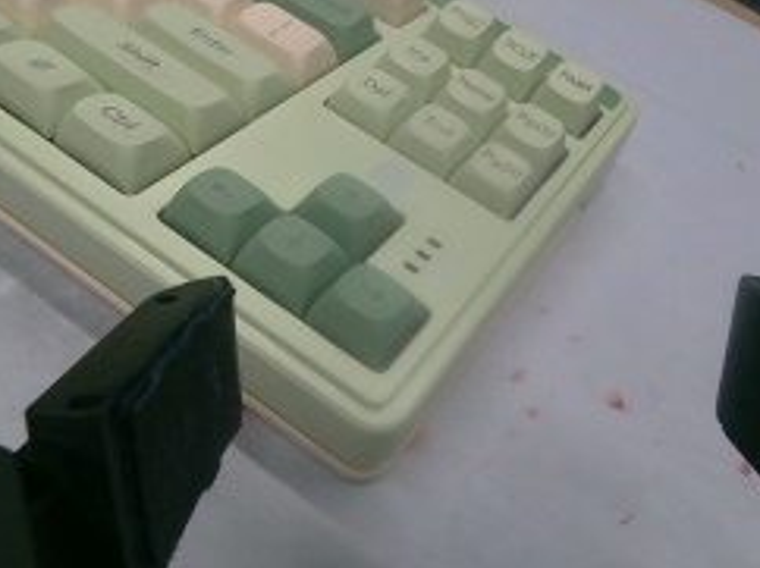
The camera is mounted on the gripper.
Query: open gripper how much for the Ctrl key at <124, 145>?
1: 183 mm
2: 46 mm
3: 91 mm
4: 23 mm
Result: 4: 23 mm
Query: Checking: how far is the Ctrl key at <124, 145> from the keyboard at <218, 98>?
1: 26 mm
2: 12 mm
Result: 1: 26 mm
